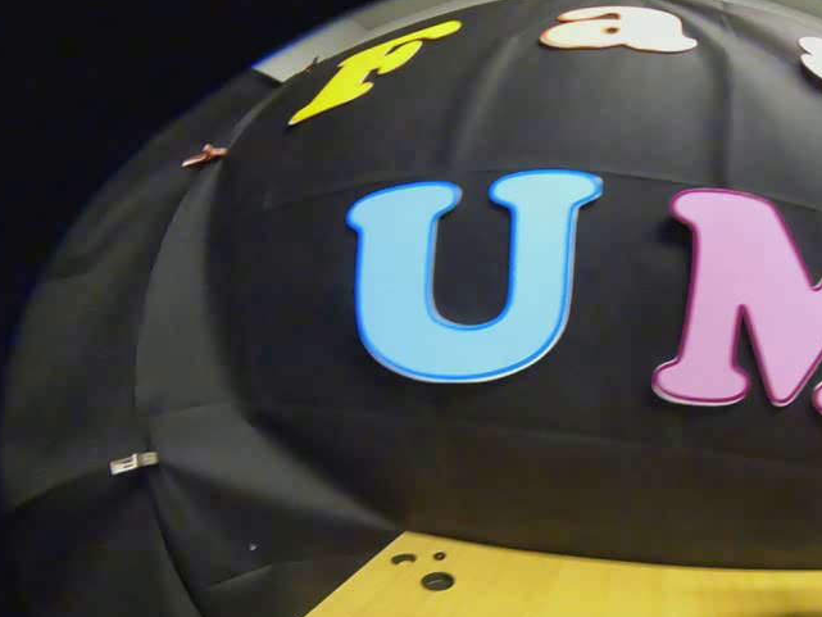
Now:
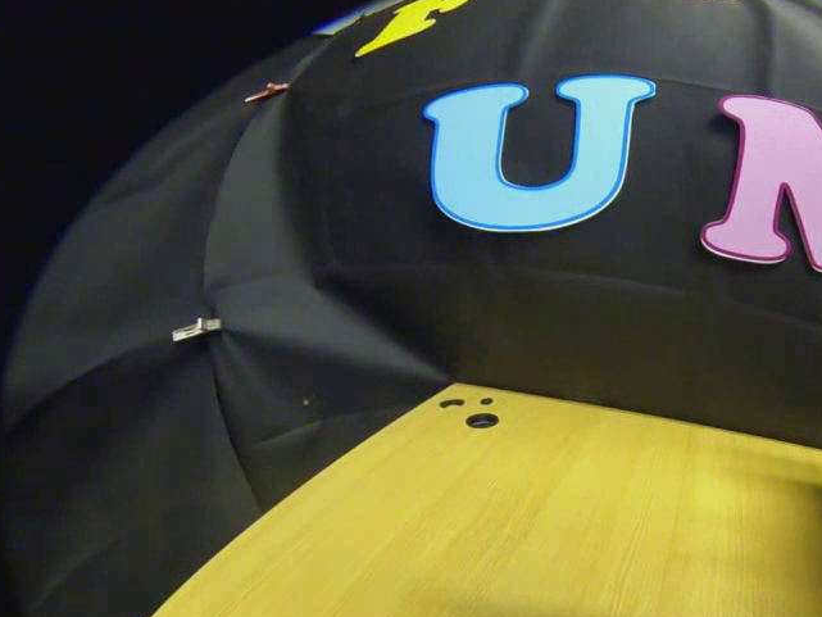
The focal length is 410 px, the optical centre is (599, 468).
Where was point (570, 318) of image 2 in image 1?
[517, 472]
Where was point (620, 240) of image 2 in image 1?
[565, 388]
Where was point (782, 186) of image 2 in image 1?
[740, 308]
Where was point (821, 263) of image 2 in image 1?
[781, 396]
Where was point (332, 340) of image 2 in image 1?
[273, 484]
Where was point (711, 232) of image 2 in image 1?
[664, 376]
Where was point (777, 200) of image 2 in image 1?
[735, 327]
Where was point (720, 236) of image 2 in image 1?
[674, 379]
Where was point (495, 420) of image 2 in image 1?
[451, 579]
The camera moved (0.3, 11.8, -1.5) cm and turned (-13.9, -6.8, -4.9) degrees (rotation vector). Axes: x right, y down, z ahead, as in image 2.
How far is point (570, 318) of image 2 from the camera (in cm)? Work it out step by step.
Same point in image 1: (517, 472)
Lens distortion: too large to triangulate
Depth by eye ≈ 58.1 cm
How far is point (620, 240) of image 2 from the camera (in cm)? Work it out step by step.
Same point in image 1: (565, 388)
Lens distortion: too large to triangulate
Depth by eye ≈ 47.5 cm
